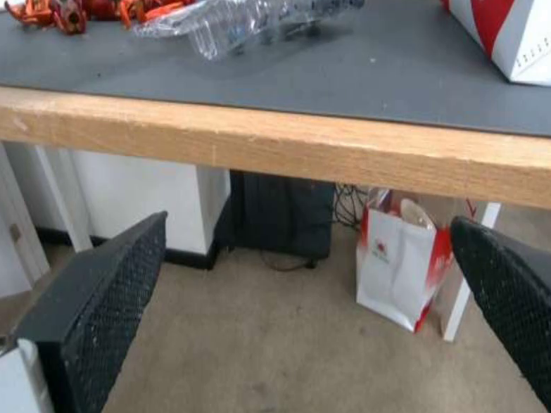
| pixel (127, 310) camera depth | 3.5 in |
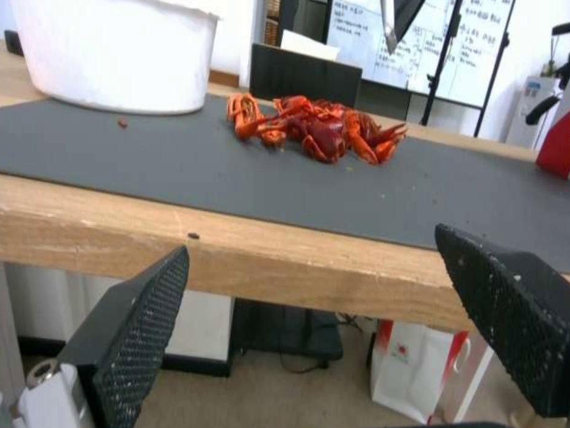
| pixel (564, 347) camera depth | 2.5 in |
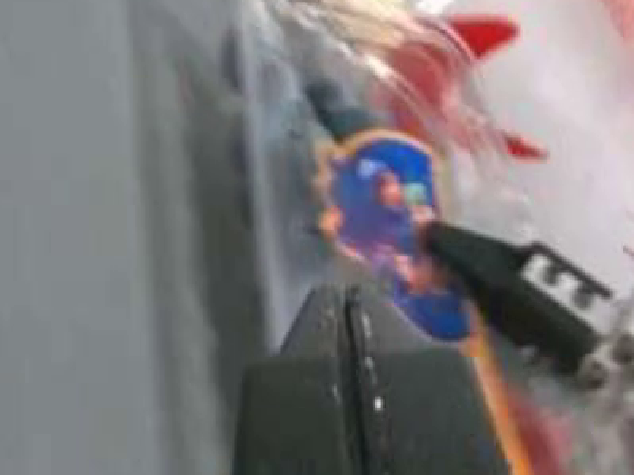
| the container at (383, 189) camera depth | 10.4 in |
